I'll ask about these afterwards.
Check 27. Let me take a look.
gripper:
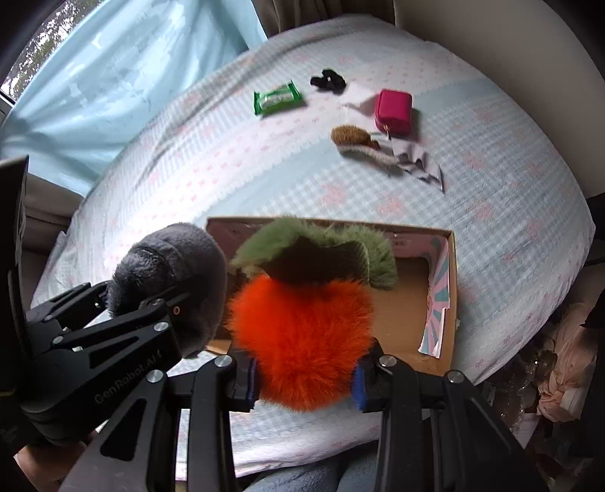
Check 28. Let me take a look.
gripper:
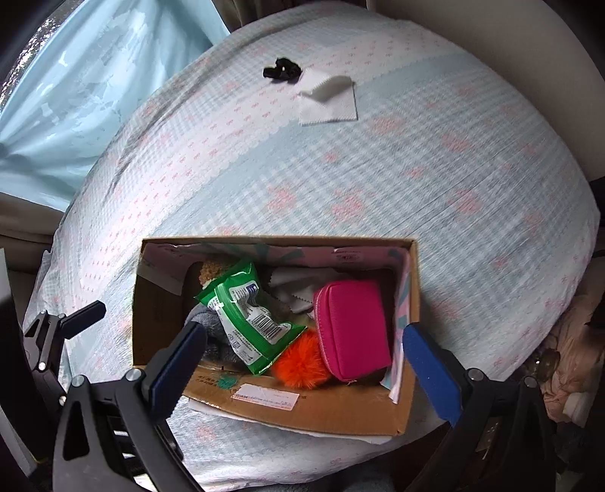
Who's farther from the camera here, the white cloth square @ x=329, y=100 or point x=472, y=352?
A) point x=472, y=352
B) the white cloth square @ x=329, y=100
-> B
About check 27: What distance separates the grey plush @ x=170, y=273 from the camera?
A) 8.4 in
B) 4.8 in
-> B
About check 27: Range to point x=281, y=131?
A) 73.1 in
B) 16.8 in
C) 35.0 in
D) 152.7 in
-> B
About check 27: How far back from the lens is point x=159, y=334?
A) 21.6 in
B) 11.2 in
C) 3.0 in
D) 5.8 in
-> C
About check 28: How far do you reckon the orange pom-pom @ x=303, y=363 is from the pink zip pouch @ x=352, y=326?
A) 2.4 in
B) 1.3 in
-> A
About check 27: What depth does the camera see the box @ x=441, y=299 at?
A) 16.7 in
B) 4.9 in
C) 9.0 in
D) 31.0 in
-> C
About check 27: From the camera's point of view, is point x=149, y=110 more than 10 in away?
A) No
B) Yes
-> B
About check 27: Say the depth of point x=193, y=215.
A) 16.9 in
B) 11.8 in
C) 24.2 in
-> A
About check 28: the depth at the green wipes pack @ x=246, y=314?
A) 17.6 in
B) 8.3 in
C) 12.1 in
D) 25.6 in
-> B
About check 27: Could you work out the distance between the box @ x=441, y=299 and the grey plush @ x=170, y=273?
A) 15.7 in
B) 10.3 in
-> B
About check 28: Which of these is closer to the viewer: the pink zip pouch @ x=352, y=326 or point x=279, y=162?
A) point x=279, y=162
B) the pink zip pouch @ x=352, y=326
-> B
